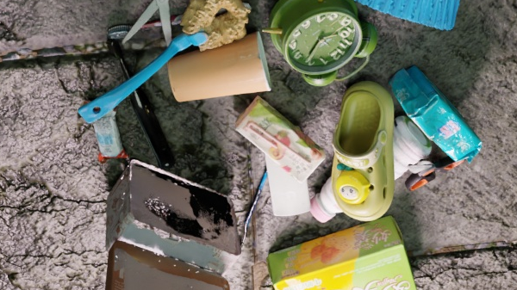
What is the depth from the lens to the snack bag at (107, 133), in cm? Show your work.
Opposite edges: (111, 110), (124, 159)
Actual span across the line of sight ≈ 6.9 cm
Span in pixels = √((124 - 111)² + (159 - 110)²) = 51 px
Focal length ≈ 790 px
Distance = focal length × actual span / span in pixels = 790 × 6.9 / 51 = 106.9 cm
